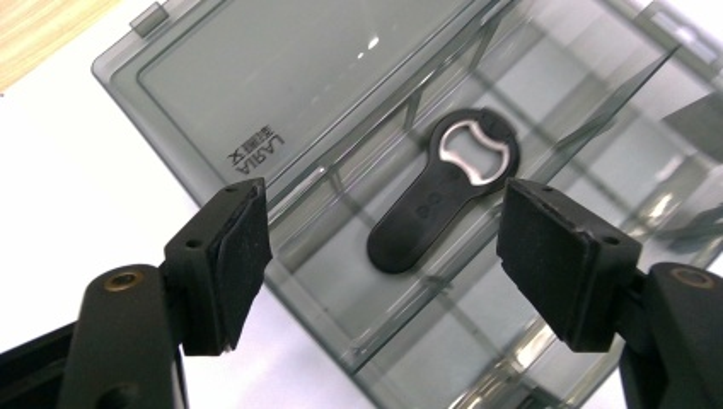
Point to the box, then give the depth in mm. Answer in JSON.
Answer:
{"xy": [548, 111], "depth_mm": 194}

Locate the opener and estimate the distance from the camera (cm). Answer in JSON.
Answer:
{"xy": [444, 191], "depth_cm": 17.6}

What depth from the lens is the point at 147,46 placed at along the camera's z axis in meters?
0.203

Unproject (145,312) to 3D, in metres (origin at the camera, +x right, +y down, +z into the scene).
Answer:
(-0.036, 0.018, 0.062)

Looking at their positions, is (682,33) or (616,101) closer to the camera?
(682,33)

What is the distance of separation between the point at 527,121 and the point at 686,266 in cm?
13.7

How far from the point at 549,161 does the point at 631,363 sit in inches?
5.54

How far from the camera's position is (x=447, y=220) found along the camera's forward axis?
0.174m

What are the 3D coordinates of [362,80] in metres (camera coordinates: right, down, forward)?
(0.000, -0.066, 0.198)

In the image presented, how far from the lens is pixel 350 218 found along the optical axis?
0.187 meters

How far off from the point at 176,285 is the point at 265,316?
0.379 feet

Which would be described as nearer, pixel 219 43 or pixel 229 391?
pixel 229 391

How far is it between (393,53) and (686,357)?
18.3cm

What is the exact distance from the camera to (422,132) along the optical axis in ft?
0.635

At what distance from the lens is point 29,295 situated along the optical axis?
7.28 inches

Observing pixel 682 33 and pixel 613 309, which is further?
pixel 682 33

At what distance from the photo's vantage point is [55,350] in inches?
2.50

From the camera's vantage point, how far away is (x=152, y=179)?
0.194m

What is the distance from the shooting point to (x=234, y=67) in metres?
0.202
